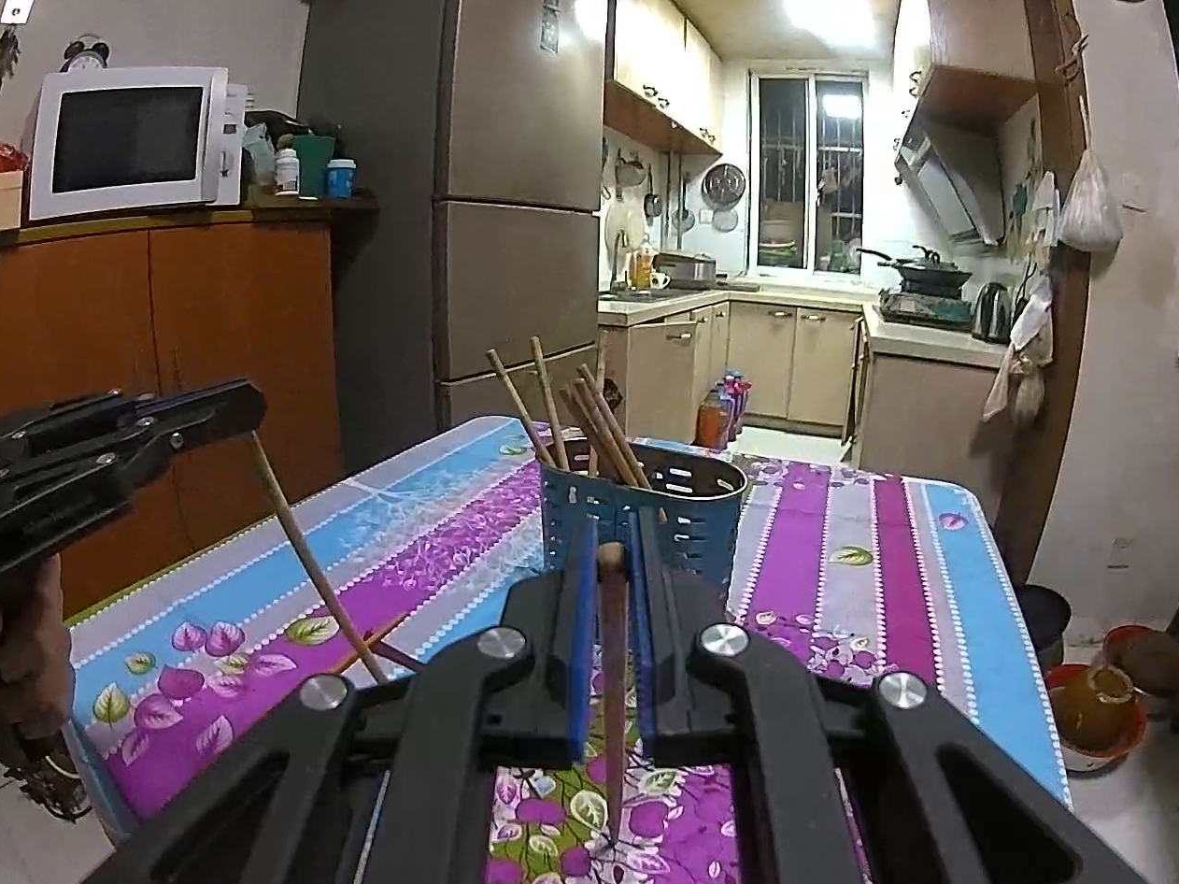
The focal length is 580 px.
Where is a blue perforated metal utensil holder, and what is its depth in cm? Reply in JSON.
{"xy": [711, 503], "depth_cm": 35.4}
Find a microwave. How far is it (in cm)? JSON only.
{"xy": [177, 140], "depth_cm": 66.0}
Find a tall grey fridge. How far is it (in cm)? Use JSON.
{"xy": [457, 73], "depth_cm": 93.6}
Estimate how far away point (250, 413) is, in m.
0.185
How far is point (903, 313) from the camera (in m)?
2.054
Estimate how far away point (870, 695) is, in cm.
6.6
